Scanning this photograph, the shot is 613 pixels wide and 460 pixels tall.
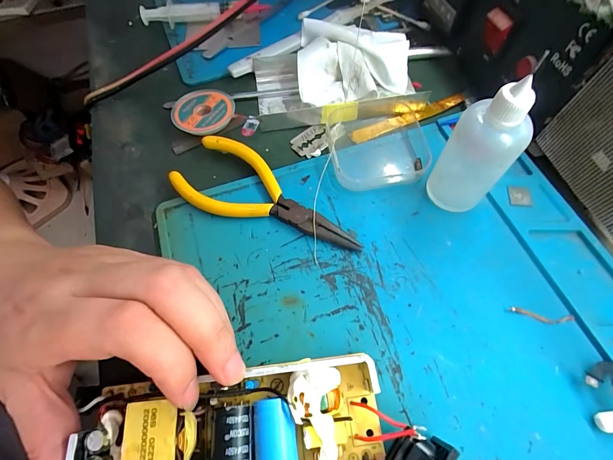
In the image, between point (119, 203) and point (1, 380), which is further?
point (119, 203)

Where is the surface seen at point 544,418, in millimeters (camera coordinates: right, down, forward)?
(115, 91, 156)

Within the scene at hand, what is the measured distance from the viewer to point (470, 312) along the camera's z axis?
0.586ft

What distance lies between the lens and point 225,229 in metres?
0.206

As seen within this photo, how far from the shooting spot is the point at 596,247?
0.615ft

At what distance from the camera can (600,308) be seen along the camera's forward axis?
0.176m

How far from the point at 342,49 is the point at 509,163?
0.154 m

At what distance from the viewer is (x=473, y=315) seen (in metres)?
0.178

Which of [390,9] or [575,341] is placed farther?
[390,9]

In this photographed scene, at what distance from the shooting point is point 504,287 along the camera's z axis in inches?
7.26

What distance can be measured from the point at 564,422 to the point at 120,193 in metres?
0.286

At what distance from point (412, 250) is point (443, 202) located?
36mm

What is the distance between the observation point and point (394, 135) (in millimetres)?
233

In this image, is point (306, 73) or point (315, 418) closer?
point (315, 418)

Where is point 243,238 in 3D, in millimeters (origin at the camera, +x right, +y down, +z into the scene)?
(-40, 5, 202)

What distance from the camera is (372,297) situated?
18.3 centimetres

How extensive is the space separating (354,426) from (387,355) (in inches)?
1.48

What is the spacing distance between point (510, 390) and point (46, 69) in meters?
1.648

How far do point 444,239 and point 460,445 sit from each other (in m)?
0.107

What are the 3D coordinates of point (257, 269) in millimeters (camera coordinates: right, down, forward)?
(-29, 24, 192)

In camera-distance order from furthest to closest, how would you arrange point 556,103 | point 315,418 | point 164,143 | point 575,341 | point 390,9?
point 390,9 → point 164,143 → point 556,103 → point 575,341 → point 315,418

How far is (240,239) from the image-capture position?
0.661ft

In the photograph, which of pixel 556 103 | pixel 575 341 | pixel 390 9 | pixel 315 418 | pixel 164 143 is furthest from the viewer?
pixel 390 9
